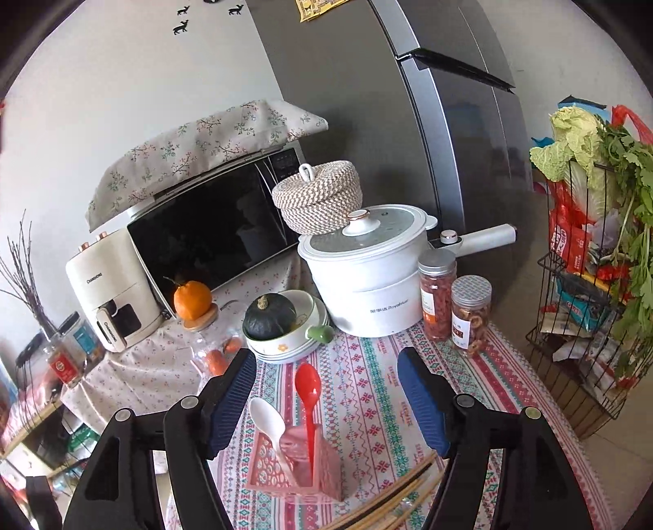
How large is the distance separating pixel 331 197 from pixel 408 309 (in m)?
0.222

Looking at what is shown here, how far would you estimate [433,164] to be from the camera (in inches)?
18.52

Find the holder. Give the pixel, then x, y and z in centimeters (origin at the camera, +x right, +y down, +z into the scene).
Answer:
(298, 465), at (-3.2, 19.0, 21.7)

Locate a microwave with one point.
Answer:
(212, 232)

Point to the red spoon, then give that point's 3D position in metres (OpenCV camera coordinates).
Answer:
(308, 391), at (-0.018, 0.099, 0.222)

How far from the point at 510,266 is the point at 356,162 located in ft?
2.238

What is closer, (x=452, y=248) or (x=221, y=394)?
(x=221, y=394)

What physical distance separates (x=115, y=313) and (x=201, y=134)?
46.9cm

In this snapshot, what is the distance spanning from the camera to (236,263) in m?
0.572

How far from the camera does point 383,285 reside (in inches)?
14.37

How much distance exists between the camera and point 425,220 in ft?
1.220

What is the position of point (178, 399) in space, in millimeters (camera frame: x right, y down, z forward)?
(-440, 330, 588)

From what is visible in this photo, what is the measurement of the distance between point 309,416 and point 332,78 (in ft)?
2.502

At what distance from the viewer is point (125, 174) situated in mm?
345

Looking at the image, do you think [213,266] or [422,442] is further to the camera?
[213,266]

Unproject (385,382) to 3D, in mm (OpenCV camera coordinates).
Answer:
(87, 145, 355)

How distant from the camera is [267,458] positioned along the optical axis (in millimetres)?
224

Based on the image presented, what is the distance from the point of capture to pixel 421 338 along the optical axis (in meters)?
0.405

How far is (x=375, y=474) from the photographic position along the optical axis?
238 mm

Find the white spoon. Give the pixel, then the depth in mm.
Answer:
(267, 420), 225 mm

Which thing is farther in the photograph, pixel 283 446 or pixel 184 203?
pixel 184 203
